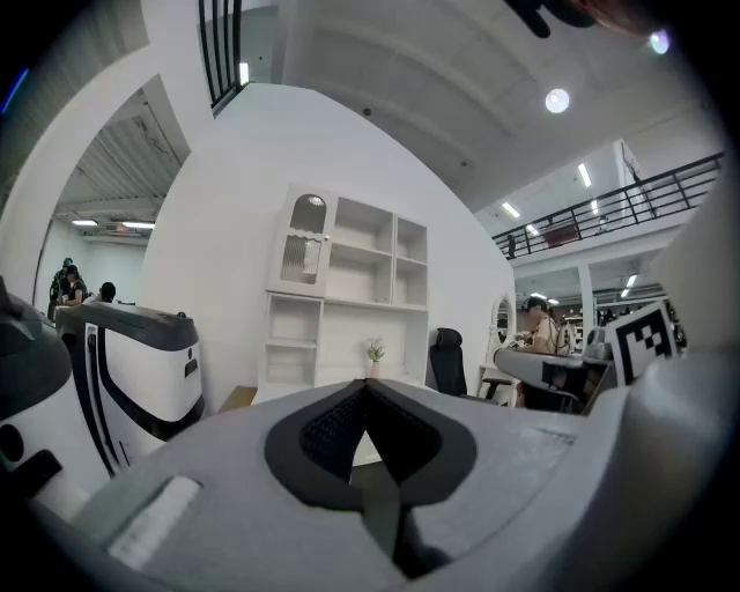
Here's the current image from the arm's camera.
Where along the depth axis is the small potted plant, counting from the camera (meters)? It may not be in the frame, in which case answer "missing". 1.07 m.
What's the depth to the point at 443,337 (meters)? 1.34 m.
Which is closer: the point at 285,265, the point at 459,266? The point at 285,265.
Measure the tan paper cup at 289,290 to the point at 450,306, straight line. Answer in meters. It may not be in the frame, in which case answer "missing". missing
